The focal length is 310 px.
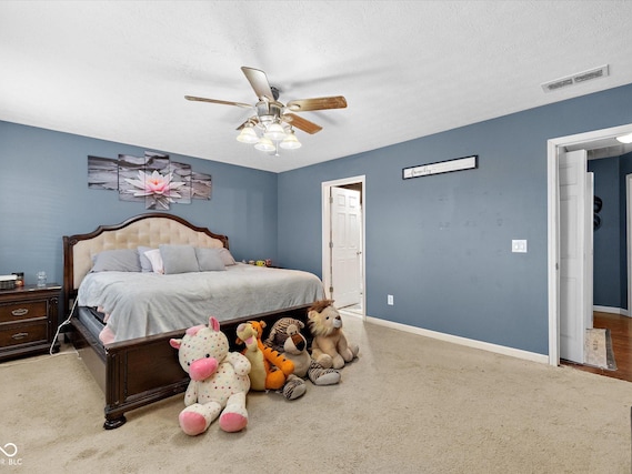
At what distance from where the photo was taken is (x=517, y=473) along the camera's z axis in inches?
60.4

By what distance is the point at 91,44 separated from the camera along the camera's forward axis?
2072 millimetres

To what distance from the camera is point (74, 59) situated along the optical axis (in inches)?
88.4

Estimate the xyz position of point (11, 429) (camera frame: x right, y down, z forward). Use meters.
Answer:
(-1.89, 1.19, 2.00)

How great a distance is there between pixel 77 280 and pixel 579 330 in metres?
5.38

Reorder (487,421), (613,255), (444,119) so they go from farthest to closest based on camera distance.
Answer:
(613,255) → (444,119) → (487,421)

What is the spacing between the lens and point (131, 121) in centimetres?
340

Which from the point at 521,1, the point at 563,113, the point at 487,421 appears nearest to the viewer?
the point at 521,1

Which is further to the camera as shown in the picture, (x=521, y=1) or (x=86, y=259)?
(x=86, y=259)

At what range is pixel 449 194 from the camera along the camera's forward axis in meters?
3.58

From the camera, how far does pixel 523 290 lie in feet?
9.89

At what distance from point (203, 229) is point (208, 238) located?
15 cm

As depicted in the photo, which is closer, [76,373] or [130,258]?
[76,373]

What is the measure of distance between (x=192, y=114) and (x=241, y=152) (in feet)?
4.63

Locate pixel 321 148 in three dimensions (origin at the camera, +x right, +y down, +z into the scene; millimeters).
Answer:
(87, -1233, 4312)

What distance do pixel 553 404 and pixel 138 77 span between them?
394cm

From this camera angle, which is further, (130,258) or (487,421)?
(130,258)

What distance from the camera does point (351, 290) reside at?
555cm

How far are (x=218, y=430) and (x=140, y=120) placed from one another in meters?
3.08

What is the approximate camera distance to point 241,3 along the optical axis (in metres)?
1.68

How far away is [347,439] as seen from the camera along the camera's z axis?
6.00 feet

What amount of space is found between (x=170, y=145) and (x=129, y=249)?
4.80 ft

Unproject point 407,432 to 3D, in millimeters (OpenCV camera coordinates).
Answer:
(560, 1194, 1876)
